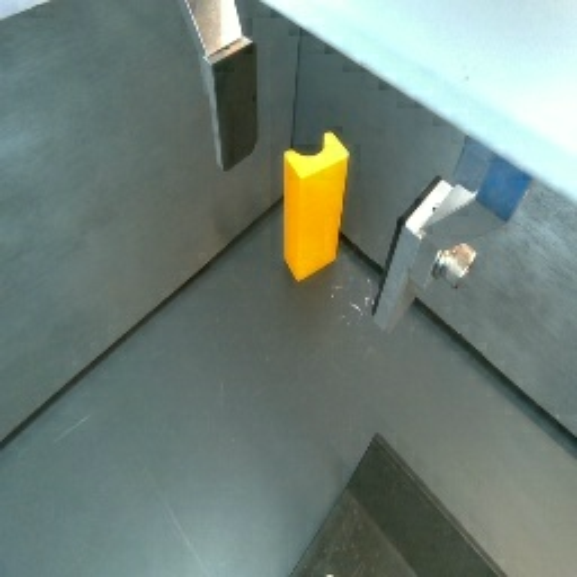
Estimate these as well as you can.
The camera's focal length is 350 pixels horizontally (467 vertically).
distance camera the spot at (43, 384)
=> 11.6 inches
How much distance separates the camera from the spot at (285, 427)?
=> 11.5 inches
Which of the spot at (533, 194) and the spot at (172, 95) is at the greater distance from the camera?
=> the spot at (172, 95)
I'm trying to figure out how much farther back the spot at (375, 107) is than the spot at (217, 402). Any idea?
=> 2.4 inches
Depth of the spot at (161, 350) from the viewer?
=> 12.8 inches
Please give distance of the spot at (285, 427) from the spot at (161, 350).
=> 5.0 inches
